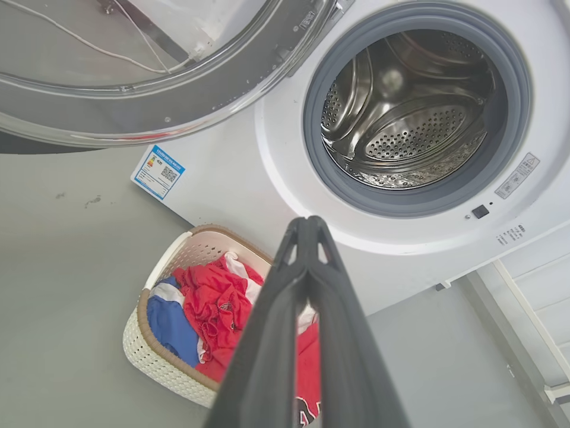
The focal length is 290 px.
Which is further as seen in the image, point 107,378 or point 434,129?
point 434,129

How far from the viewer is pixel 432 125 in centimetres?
76.6

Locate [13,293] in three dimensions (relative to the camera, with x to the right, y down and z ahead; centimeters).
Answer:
(-38.2, 11.2, 44.1)

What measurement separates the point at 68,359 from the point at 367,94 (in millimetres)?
820

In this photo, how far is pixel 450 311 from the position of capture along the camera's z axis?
1.35m

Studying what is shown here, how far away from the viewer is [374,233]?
57.1 cm

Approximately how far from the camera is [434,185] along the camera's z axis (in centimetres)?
52.0

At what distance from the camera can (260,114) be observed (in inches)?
19.13

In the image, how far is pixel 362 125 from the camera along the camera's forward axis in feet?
2.71

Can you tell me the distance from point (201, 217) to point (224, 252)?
0.370ft

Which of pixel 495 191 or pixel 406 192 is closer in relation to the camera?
pixel 495 191

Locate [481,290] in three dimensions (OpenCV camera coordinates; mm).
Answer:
(1220, 480, 1682)

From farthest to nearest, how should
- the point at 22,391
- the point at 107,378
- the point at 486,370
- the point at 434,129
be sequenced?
the point at 486,370 → the point at 434,129 → the point at 107,378 → the point at 22,391

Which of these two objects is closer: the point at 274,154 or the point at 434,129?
the point at 274,154

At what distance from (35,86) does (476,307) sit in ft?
6.57

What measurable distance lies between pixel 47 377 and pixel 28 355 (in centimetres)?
4.0

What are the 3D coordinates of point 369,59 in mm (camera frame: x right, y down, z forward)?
(215, -401, 718)

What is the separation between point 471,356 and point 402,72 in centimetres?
126.0

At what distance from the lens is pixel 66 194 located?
563 mm

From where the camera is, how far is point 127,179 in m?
0.66

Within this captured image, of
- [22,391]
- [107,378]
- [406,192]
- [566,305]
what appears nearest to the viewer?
[22,391]

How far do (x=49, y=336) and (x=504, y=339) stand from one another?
6.684 feet

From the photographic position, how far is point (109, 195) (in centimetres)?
61.5
